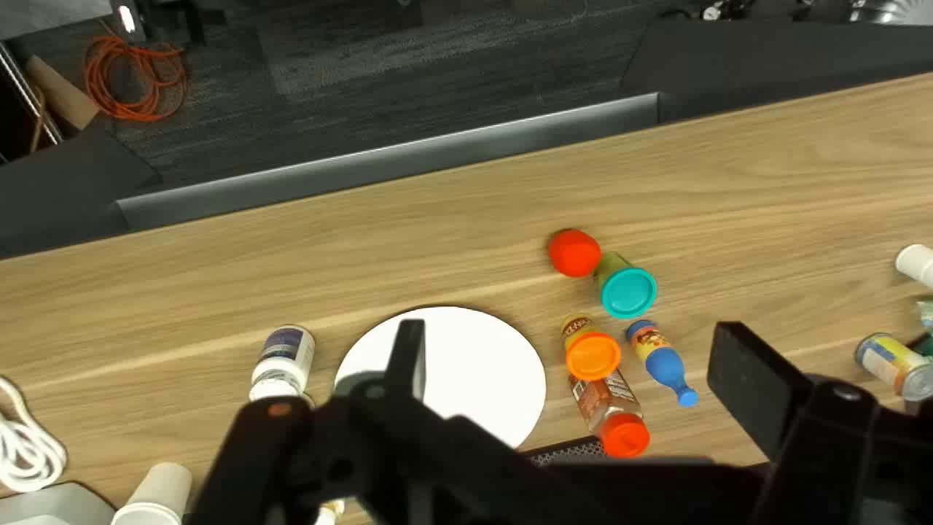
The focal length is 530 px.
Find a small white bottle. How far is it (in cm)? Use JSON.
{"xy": [286, 356], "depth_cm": 47.3}
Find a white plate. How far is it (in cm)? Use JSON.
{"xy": [484, 387], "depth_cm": 57.5}
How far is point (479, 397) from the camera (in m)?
0.581
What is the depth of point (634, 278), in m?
0.479
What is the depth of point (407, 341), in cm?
13.9
